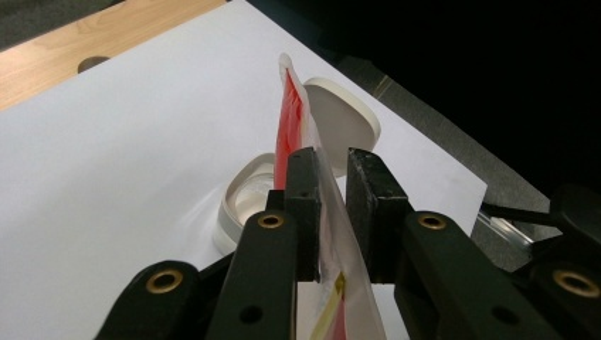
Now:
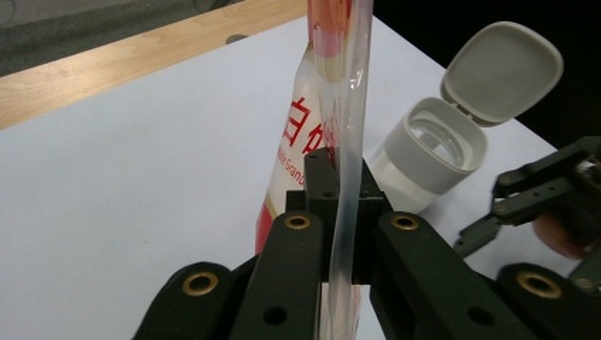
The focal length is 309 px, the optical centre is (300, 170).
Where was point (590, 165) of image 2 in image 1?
hidden
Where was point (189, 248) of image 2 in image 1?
out of view
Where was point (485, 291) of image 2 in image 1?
on the gripper
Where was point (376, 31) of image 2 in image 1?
[264, 36]
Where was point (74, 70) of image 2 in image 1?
out of view
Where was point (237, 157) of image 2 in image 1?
[71, 227]
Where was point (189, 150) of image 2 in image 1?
[6, 229]
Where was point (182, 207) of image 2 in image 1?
out of view
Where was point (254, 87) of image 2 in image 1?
[102, 131]
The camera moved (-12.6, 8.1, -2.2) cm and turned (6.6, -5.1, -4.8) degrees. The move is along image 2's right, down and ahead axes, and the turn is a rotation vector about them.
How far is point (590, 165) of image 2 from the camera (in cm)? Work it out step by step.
Match in image 1: hidden, so can't triangulate
Depth by eye: about 18.6 cm
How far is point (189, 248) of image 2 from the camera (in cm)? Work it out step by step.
Match in image 1: out of view, so can't triangulate
Depth by eye: about 25.3 cm
